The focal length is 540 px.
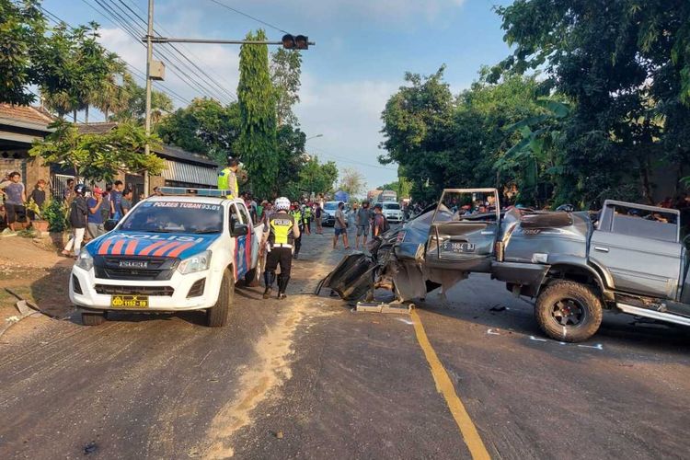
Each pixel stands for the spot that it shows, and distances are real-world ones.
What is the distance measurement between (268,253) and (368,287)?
5.86 ft

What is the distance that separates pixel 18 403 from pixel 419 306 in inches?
238

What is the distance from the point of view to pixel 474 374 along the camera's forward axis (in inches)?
213

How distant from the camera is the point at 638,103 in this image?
14.3 meters

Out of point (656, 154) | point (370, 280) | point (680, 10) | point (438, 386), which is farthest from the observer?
point (656, 154)

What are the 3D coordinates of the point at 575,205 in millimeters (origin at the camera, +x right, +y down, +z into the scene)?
(7298, -772, 16953)

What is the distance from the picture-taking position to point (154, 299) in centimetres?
636

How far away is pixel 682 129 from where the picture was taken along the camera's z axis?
12242 millimetres

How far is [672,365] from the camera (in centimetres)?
613

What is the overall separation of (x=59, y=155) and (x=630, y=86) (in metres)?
14.7

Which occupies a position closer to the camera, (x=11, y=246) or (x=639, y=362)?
(x=639, y=362)

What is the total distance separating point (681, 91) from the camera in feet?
36.6

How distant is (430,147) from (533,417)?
30.0m

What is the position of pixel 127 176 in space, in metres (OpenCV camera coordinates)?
(-10.12, -2.50, 24.91)

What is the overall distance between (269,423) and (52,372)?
2538mm

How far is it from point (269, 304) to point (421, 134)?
83.6 feet

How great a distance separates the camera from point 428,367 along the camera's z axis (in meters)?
5.58

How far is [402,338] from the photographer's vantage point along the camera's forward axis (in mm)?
6793

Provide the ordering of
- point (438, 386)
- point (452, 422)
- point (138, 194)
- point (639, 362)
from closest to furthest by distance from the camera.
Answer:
point (452, 422)
point (438, 386)
point (639, 362)
point (138, 194)

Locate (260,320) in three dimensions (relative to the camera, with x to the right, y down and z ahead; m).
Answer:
(-1.20, 1.29, 7.62)

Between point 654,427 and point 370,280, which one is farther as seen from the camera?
point 370,280

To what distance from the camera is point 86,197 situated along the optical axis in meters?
12.5
